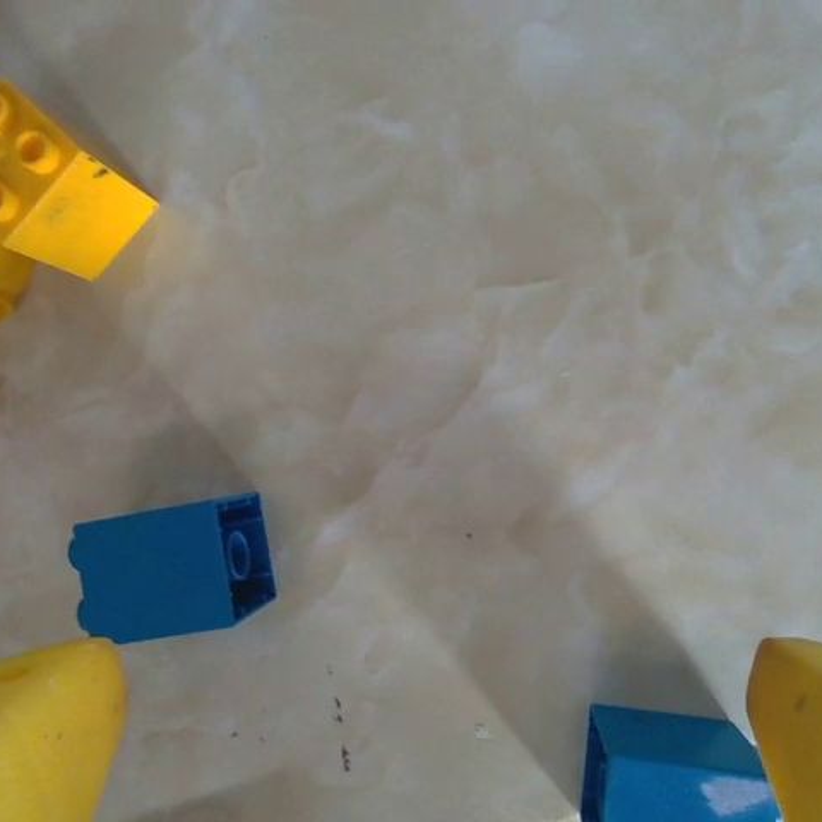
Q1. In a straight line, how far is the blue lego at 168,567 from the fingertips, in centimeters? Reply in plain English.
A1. The straight-line distance between the gripper tips and the blue lego at 168,567 is 9.9 cm.

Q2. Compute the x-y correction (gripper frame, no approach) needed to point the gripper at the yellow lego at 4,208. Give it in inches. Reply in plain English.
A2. In gripper coordinates, pointing the fingers straight at the yellow lego at 4,208 calls for a shift of 4.2 in left and 1.9 in up.

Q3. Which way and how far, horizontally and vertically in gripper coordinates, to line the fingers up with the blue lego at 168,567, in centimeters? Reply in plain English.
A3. The sideways and vertical offset from the gripper's axis to the blue lego at 168,567 is 6.6 cm left and 3.3 cm down.

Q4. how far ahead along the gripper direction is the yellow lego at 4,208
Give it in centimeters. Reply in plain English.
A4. The fingertips would draw level with the yellow lego at 4,208 after a forward move of 10.2 cm.

